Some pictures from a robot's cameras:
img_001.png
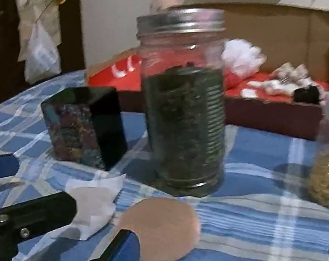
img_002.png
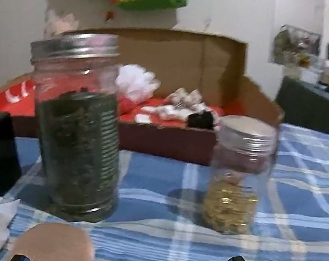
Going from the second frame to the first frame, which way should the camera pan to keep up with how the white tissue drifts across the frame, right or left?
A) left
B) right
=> B) right
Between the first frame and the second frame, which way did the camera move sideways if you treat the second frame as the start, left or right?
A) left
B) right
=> A) left
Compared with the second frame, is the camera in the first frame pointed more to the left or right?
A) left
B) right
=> A) left
